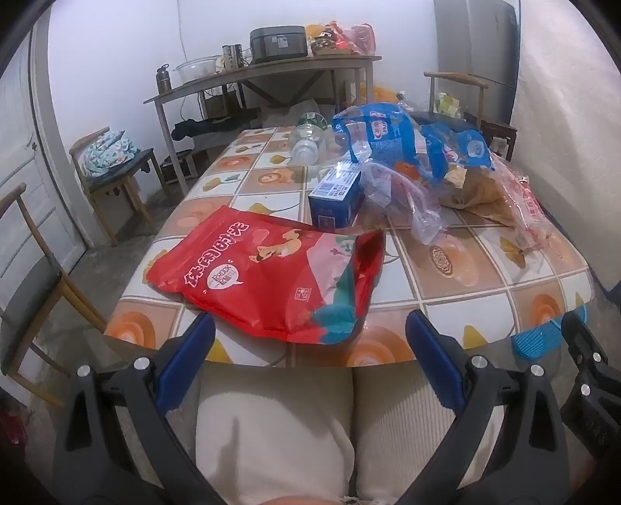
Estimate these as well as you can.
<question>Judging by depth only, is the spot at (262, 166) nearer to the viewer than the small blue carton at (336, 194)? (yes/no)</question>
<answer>no</answer>
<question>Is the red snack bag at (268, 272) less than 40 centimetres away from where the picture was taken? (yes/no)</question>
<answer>yes</answer>
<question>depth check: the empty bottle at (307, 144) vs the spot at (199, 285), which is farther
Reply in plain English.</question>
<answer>In terms of distance to the camera, between the empty bottle at (307, 144) and the spot at (199, 285) the larger belongs to the empty bottle at (307, 144).</answer>
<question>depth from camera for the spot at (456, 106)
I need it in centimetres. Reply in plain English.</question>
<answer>The range from the camera to the spot at (456, 106) is 138 centimetres.</answer>
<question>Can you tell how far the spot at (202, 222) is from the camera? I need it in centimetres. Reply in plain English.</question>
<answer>The distance from the camera to the spot at (202, 222) is 26 centimetres.</answer>
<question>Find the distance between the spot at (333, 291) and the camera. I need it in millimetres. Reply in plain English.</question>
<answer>In camera coordinates, the spot at (333, 291) has a depth of 143 millimetres.</answer>
